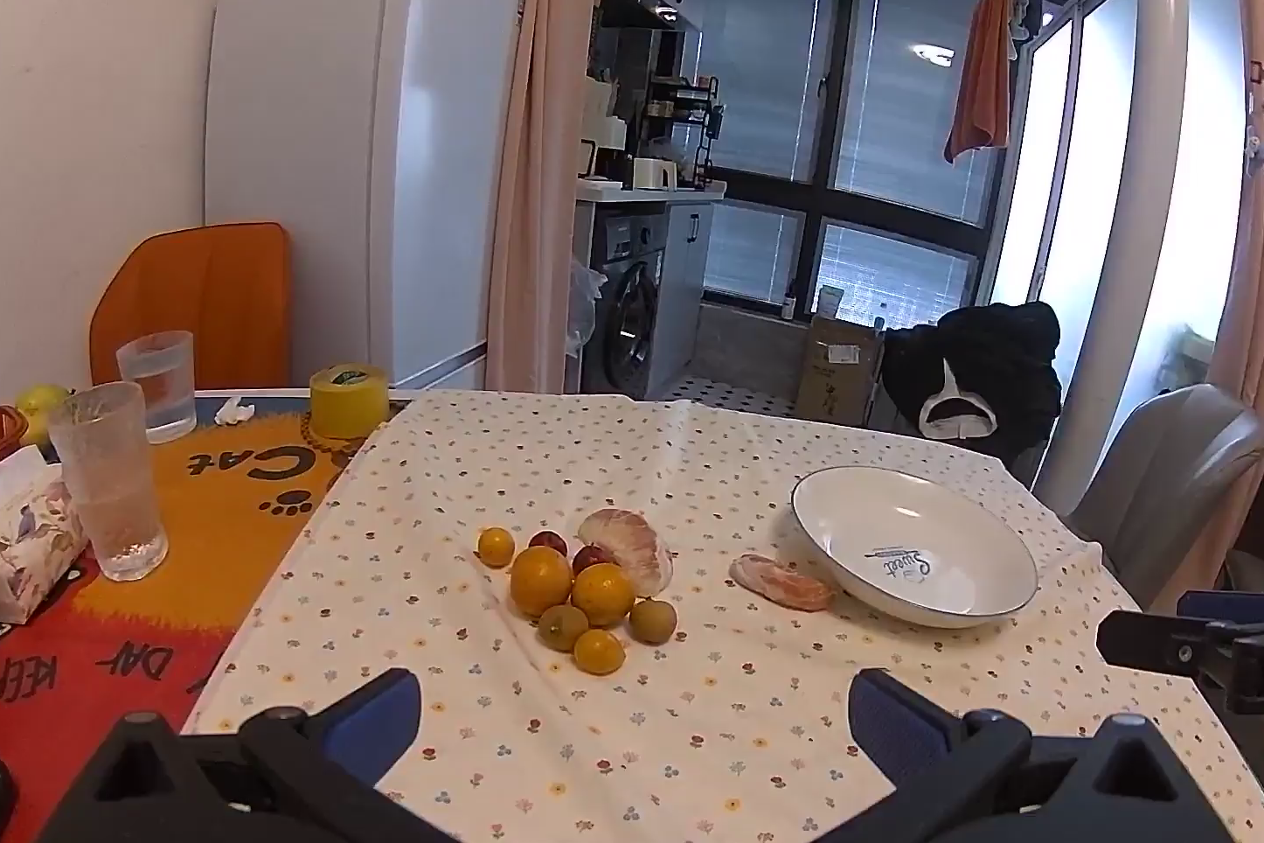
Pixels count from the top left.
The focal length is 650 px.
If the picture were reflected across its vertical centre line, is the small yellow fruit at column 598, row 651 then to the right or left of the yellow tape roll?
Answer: Left
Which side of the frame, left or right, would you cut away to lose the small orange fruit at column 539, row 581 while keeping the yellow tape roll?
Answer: Right
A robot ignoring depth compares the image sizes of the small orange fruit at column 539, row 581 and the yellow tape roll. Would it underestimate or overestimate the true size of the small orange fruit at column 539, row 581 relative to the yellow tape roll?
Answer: Overestimate
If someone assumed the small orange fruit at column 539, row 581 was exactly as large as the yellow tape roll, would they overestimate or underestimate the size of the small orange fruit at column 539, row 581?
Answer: Overestimate
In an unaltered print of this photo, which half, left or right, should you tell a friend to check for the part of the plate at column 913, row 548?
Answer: Right
